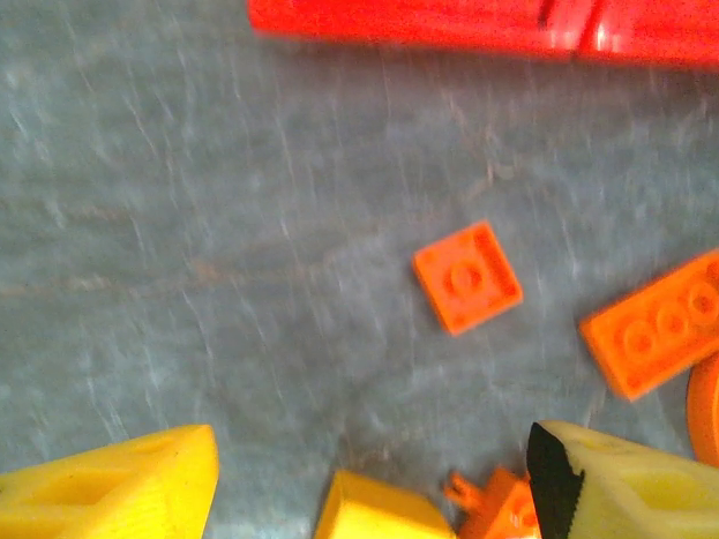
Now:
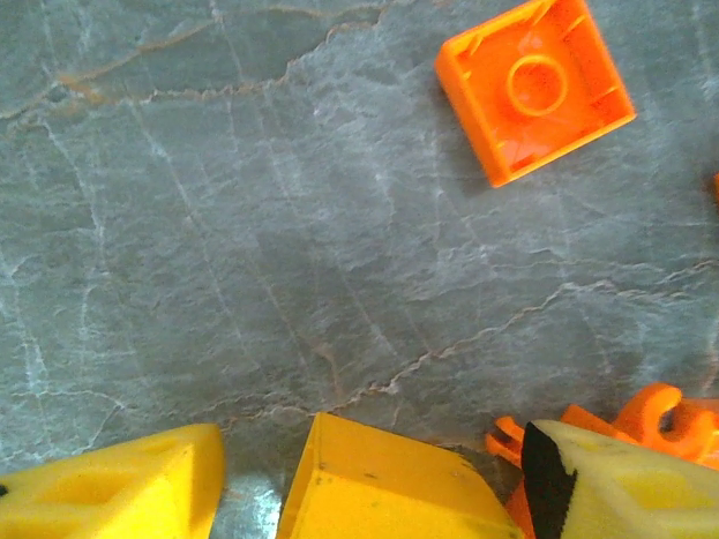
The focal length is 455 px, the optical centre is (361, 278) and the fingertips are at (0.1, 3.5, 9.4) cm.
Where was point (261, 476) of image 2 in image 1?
[301, 514]
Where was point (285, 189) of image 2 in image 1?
[321, 331]
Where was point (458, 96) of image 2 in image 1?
[425, 278]
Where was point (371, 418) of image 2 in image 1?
[372, 475]
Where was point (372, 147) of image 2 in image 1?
[374, 306]
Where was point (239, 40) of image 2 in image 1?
[297, 245]
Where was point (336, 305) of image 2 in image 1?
[350, 402]
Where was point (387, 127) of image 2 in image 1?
[383, 294]
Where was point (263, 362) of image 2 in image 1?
[305, 438]
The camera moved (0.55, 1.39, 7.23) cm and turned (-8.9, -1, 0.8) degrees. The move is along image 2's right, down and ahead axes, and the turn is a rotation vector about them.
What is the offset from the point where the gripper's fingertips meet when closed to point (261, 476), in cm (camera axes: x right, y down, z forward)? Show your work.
In image 1: (301, 514)
Lens distortion: small
Corrected for the turn = (301, 514) rotated by (8.9, 1, -0.8) degrees = (315, 431)
Disparity in x = 315 - 261 = 54 px
Pixels from centre = 315 - 361 = -46 px
Depth = (focal length × move right - pixels from centre × move ahead) / disparity = (455 × 0.55 - (-46) × 7.23) / 54 = (250.25 - (-332.58)) / 54 = 582.83 / 54 = 10.8 cm
Right of the camera = (x - centre x) × depth / focal length = (261 - 361) × 10.8 / 455 = -2.4 cm
Down from the camera = (y - centre y) × depth / focal length = (476 - 278) × 10.8 / 455 = 4.7 cm
Offset = (right, down, depth) - fingertips = (-2.4, 4.7, 10.8) - (0.1, 3.5, 9.4) = (-2.5, 1.2, 1.4) cm
Between the fingers? maybe
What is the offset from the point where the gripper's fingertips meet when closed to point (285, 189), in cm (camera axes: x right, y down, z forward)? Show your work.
In image 1: (321, 331)
Lens distortion: small
Corrected for the turn = (321, 331) rotated by (8.9, 1, -0.8) degrees = (329, 261)
Disparity in y = 261 - 189 = 72 px
Pixels from centre = 261 - 278 = -17 px
Depth = (focal length × move down - pixels from centre × move ahead) / disparity = (455 × 1.39 - (-17) × 7.23) / 72 = (632.45 - (-122.91)) / 72 = 755.36 / 72 = 10.5 cm
Right of the camera = (x - centre x) × depth / focal length = (285 - 361) × 10.5 / 455 = -1.8 cm
Down from the camera = (y - centre y) × depth / focal length = (189 - 278) × 10.5 / 455 = -2.1 cm
Offset = (right, down, depth) - fingertips = (-1.8, -2.1, 10.5) - (0.1, 3.5, 9.4) = (-1.9, -5.6, 1.1) cm
Between the fingers? no
